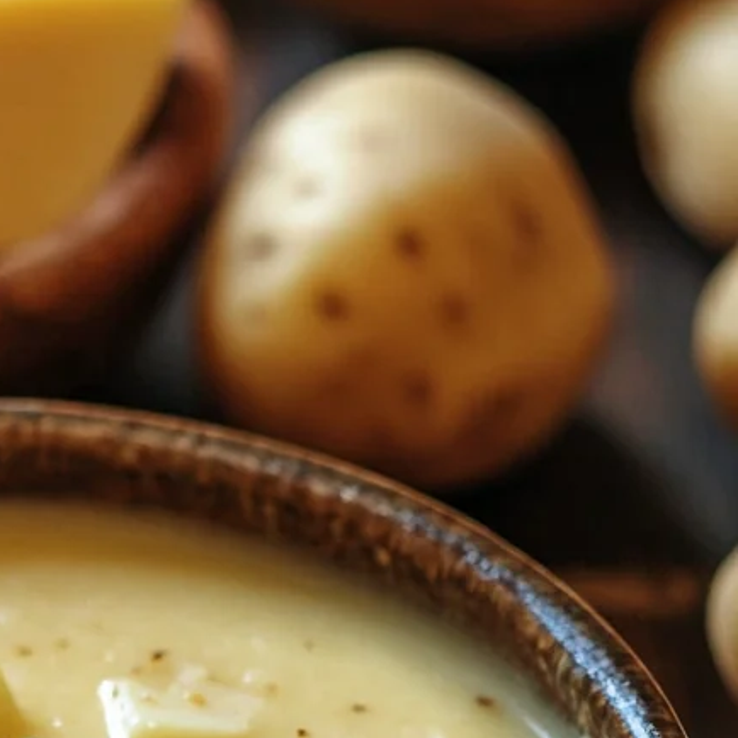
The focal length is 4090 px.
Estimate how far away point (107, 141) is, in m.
0.563
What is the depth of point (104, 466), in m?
0.470
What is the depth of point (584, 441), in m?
0.570
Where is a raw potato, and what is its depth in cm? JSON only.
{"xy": [405, 272], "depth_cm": 54.1}
